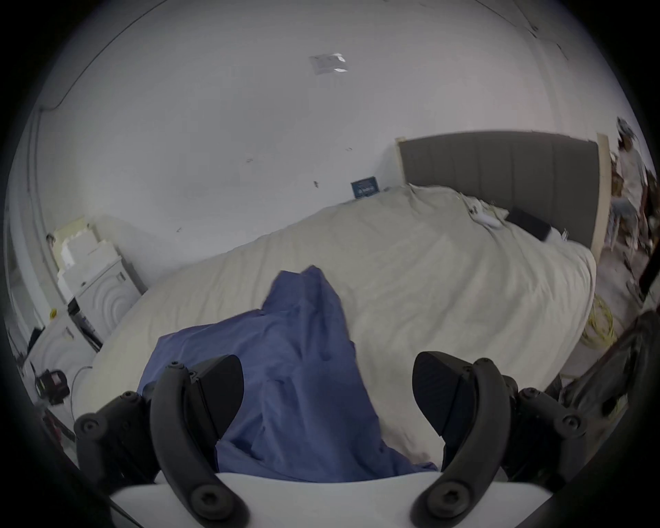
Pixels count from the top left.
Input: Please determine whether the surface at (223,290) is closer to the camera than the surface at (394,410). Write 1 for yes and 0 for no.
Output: 0
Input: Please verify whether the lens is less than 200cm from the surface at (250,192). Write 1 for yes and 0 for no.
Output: 1
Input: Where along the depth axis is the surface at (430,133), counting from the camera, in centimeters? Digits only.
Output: 113.5
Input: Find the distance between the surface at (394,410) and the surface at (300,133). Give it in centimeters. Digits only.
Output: 130.9
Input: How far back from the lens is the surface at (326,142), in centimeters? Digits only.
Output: 107.0
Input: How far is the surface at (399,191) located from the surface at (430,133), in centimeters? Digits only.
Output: 68.1
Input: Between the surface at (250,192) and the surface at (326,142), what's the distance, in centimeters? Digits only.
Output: 56.8
